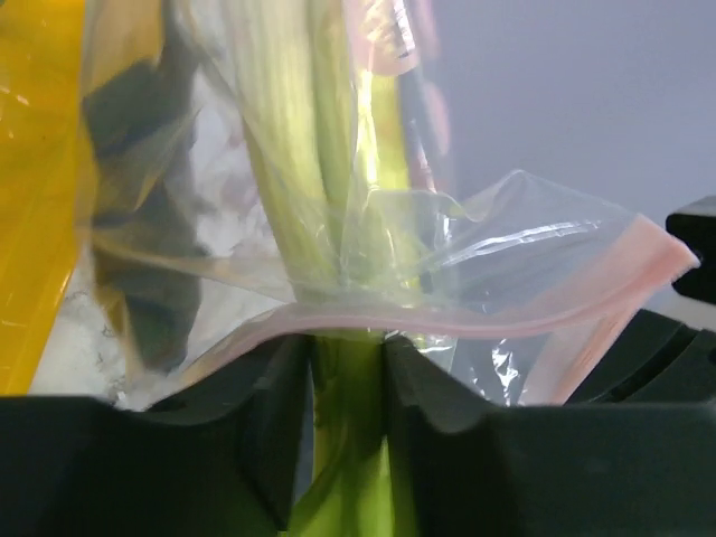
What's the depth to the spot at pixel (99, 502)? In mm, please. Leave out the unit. 36
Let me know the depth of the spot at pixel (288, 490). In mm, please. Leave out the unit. 102
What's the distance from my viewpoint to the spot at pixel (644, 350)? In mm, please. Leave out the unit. 170
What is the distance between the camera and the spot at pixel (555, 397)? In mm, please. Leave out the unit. 176
